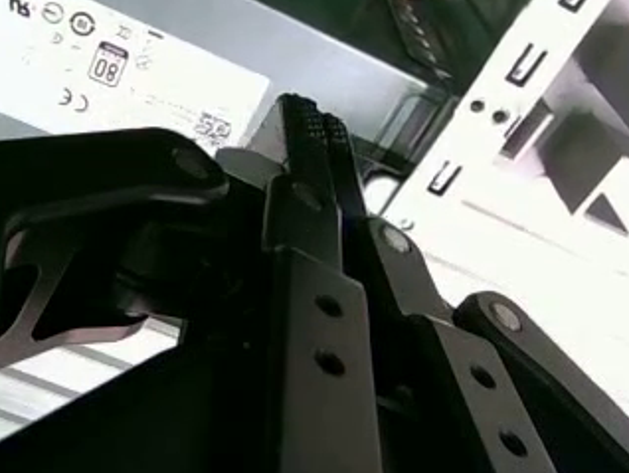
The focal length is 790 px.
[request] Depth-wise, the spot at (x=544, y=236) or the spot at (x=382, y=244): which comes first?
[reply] spot at (x=382, y=244)
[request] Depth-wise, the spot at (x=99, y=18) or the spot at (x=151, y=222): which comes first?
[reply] spot at (x=151, y=222)
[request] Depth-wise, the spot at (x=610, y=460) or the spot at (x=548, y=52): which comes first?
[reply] spot at (x=610, y=460)
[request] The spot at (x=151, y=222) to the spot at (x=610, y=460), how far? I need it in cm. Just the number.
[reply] 6.7
